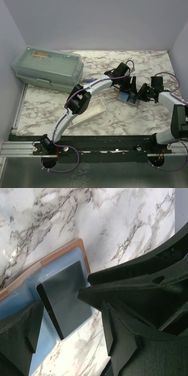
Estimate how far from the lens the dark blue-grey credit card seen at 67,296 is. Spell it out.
seventeen centimetres

